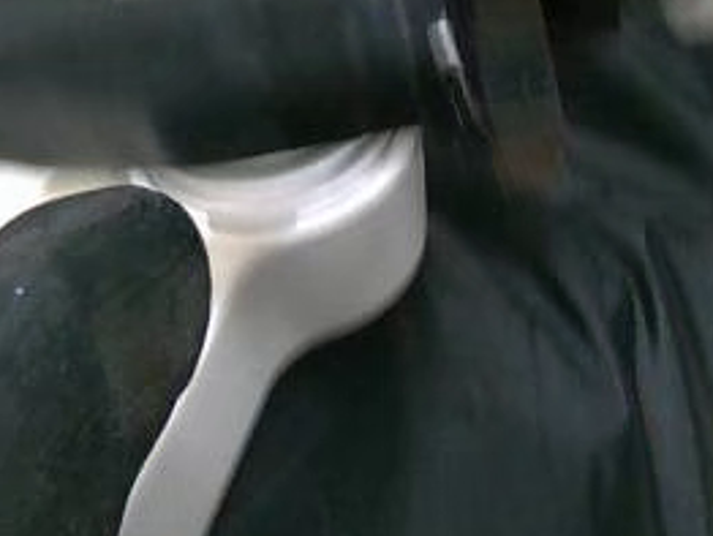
Looking at this photo, what's the depth of the spot at (376, 44)?

approximately 13.0 cm

Where along the depth axis is the spot at (303, 531), counting from the camera?

approximately 18.5 cm

How far away from the viewer does the spot at (504, 501) sit?

approximately 18.8 cm

Report the depth value at the spot at (333, 9).

approximately 13.0 cm

What's the distance from my viewpoint to the spot at (431, 221)?

approximately 22.0 cm

Work out how far the spot at (349, 273) is from the camera's viewpoint.

approximately 19.9 cm

Compute the depth of the spot at (20, 482) in camera coordinates.

approximately 6.7 cm

